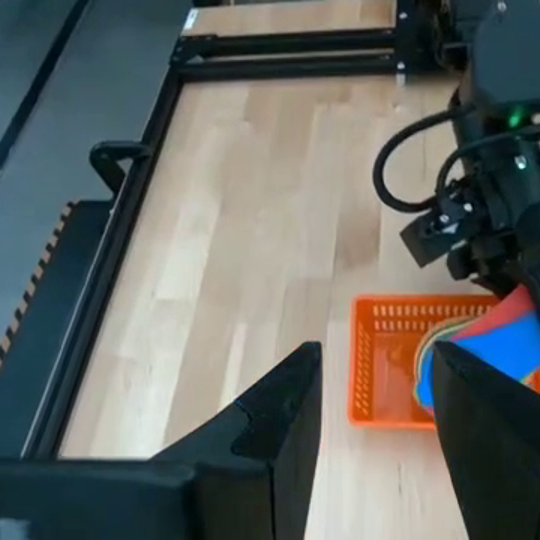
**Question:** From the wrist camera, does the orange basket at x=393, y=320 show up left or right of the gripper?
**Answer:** right

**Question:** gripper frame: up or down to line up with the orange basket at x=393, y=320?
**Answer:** down

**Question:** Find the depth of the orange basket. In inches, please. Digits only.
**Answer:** 17.3

